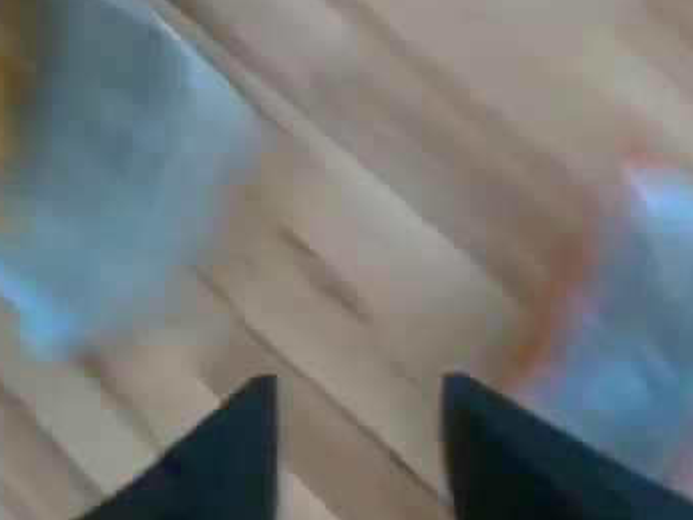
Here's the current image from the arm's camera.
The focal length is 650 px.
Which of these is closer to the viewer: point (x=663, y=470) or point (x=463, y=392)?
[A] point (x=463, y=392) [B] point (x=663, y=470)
[A]
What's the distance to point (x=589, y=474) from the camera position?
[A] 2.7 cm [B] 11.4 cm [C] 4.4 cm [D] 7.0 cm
[D]
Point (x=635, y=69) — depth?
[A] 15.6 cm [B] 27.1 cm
[B]
